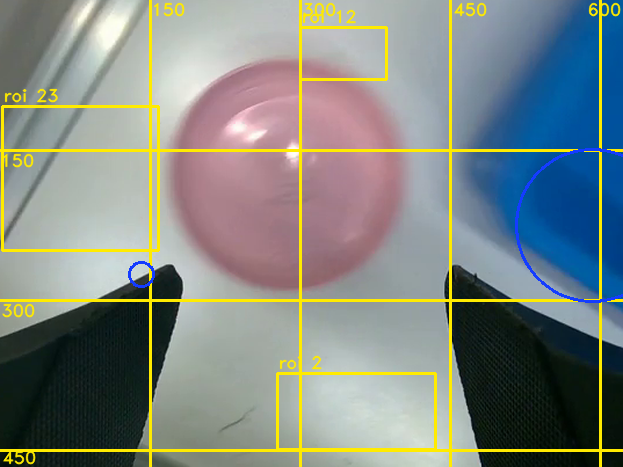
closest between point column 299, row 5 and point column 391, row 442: point column 299, row 5
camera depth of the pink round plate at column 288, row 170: 0.414 meters
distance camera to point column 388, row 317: 0.451 meters
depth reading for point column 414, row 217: 0.435 meters
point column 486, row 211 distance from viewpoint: 0.441 meters
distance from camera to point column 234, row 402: 0.450 meters
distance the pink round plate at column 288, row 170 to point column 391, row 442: 0.302 meters
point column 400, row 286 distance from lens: 0.446 meters
